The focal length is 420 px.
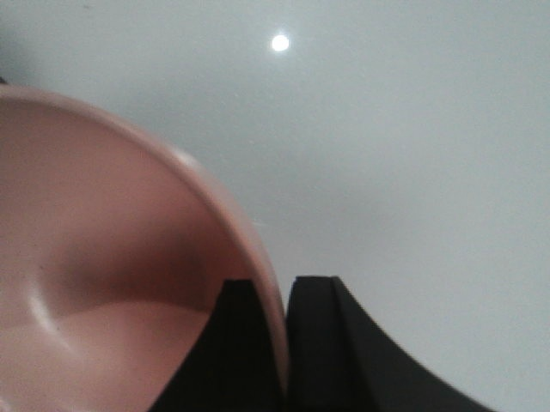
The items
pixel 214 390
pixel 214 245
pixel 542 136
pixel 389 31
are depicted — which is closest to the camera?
pixel 214 390

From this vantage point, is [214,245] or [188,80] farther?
[188,80]

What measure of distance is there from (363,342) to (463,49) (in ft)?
0.805

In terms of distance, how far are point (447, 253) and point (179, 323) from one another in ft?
0.538

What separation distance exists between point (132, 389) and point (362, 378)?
111 millimetres

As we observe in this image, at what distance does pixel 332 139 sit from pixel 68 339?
181 millimetres

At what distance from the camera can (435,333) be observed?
24.1cm

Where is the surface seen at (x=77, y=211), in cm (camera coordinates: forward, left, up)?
(13.5, 6.2, -0.5)

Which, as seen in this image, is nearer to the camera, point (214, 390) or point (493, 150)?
point (214, 390)

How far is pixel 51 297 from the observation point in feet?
0.517

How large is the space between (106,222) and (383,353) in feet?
0.327

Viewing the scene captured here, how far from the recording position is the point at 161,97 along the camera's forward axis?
0.952 feet

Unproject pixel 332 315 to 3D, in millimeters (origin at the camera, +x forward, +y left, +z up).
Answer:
(95, -13, -27)

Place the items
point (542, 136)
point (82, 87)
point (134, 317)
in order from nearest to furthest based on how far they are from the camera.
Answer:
1. point (134, 317)
2. point (542, 136)
3. point (82, 87)

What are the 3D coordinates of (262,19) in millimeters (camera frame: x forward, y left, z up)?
(292, 7, 122)

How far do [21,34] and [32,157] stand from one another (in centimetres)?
25.7

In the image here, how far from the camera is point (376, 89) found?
0.891 feet

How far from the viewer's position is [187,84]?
0.289 m

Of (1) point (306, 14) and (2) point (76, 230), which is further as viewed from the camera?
(1) point (306, 14)

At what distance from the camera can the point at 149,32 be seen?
11.85 inches

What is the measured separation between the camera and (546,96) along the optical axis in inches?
10.16

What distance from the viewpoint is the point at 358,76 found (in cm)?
27.5

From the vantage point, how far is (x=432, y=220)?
0.823 ft
